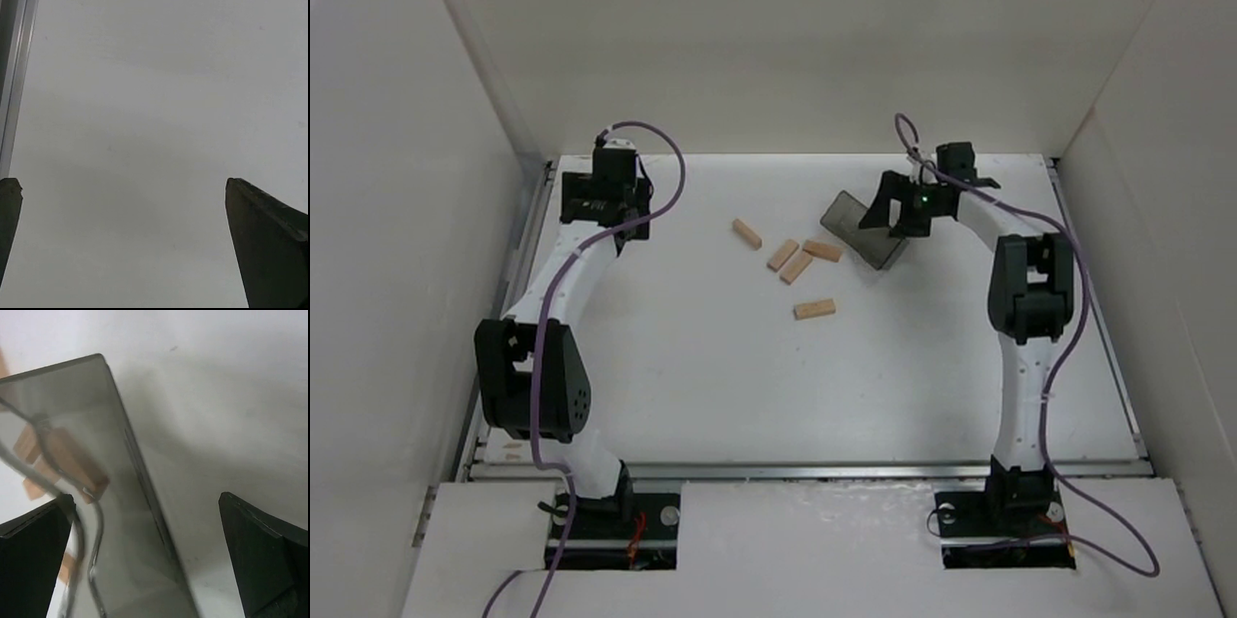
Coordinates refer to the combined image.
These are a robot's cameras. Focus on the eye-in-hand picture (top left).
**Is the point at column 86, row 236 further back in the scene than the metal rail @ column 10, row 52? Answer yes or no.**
no

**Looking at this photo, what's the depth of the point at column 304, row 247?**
approx. 8.2 centimeters

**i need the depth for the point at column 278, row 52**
approx. 28.2 centimeters

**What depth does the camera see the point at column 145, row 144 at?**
approx. 32.1 centimeters

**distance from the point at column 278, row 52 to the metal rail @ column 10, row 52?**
approx. 27.4 centimeters

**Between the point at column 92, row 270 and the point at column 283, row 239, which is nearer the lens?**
the point at column 283, row 239

